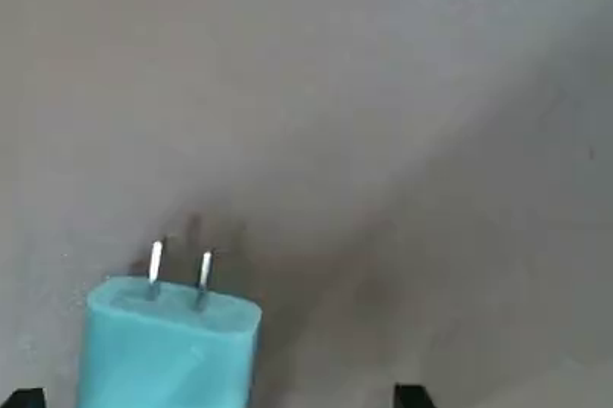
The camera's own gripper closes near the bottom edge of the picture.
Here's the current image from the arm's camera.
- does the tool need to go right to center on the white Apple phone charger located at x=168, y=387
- nope
